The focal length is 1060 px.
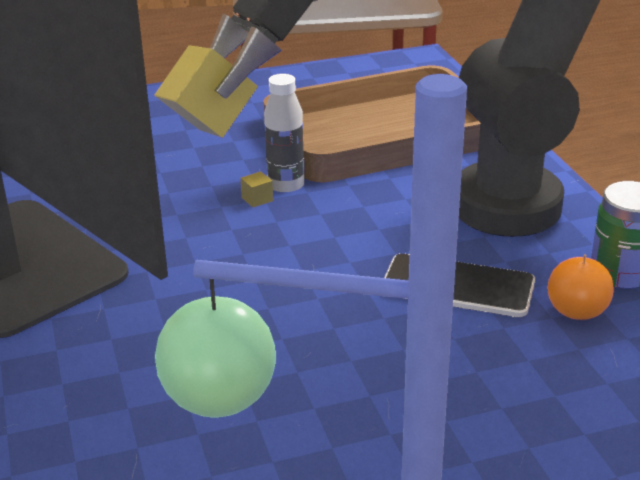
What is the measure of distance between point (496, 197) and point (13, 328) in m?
0.535

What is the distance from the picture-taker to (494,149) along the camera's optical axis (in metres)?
1.155

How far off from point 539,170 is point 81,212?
20.12 inches

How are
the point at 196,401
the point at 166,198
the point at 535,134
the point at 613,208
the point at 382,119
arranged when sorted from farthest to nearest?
1. the point at 382,119
2. the point at 166,198
3. the point at 535,134
4. the point at 613,208
5. the point at 196,401

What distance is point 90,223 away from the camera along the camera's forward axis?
951mm

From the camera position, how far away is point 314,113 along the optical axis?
4.733 ft

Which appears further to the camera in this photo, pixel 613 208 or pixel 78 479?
pixel 613 208

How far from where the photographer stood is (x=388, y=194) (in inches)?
49.66

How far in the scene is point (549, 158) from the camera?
133.1 centimetres

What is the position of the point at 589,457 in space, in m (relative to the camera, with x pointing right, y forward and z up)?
(0.226, 0.888, -0.182)

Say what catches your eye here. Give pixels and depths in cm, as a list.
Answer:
- ball (215, 357): 55.7 cm
- cube (200, 93): 100.2 cm

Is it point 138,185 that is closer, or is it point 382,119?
point 138,185

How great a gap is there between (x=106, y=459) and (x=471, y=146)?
65.7 centimetres

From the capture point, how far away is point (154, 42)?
10.858ft

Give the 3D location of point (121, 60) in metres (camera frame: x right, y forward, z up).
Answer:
(-0.150, 0.799, 0.135)

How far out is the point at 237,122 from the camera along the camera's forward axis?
4.691ft

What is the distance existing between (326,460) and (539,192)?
17.86 inches

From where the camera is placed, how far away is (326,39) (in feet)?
10.855
